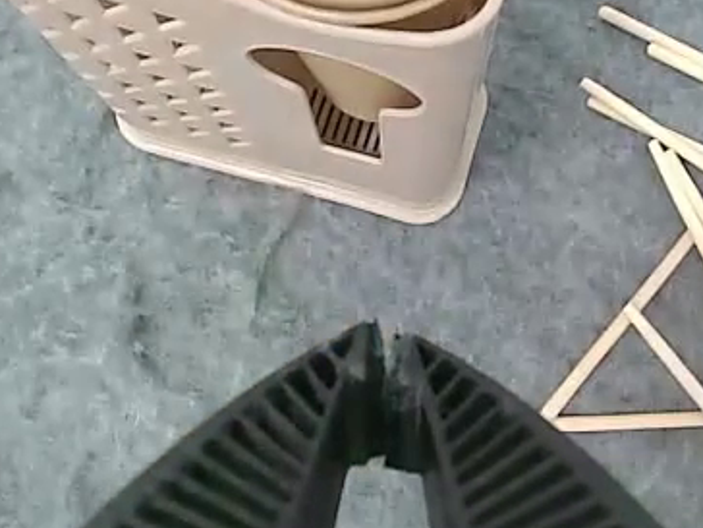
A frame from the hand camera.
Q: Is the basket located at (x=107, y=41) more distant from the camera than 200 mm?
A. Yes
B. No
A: A. Yes
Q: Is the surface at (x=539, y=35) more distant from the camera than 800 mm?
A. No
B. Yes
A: A. No
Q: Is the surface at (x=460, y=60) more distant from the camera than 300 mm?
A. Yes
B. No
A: B. No
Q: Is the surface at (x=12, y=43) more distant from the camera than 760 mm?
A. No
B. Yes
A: A. No
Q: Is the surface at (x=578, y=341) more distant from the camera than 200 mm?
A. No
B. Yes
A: B. Yes
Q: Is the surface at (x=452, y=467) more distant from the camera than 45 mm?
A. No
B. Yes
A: B. Yes
